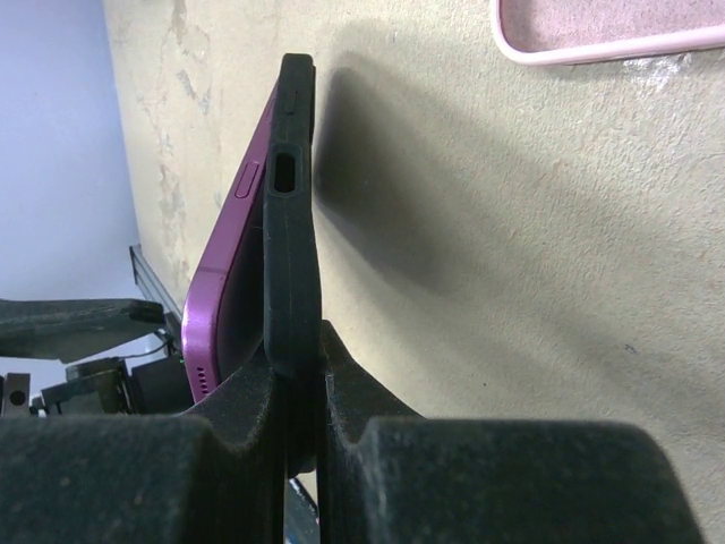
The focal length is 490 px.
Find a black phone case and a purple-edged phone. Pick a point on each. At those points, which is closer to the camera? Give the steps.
Black phone case: at (292, 280), depth ≈ 10.5 cm
Purple-edged phone: at (225, 294), depth ≈ 12.8 cm
Comparison: 10.5 < 12.8
Closer: black phone case
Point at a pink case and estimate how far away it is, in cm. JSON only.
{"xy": [549, 31], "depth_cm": 12.2}
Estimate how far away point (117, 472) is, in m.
0.032
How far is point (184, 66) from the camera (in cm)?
37.1
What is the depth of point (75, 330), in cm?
15.3
